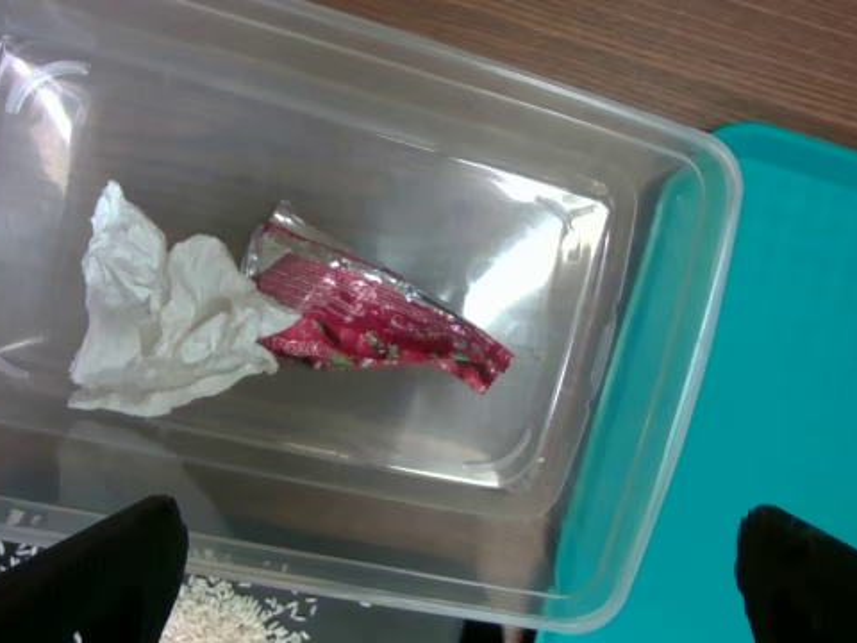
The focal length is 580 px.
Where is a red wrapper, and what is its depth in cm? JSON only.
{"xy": [374, 324], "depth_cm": 25.9}
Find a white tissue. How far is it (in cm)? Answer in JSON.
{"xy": [183, 313], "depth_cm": 23.9}
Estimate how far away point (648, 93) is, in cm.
29.7
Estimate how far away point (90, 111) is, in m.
0.266
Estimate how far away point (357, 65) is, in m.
0.207
